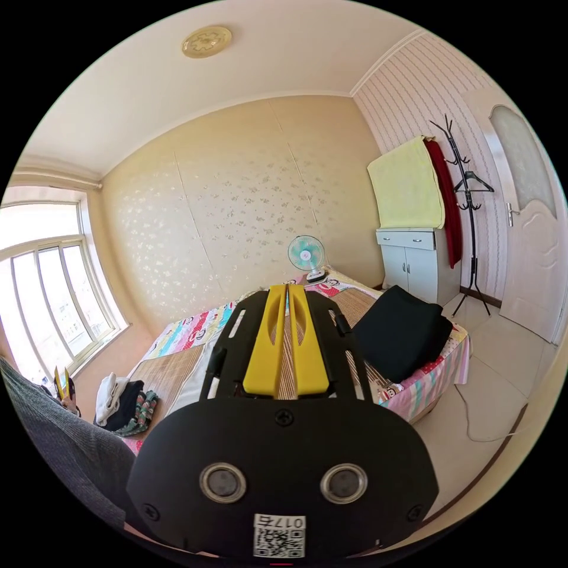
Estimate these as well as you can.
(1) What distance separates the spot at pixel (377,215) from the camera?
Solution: 1.91 m
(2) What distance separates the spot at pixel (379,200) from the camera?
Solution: 1.80 m
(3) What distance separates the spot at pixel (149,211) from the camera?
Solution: 1.54 m
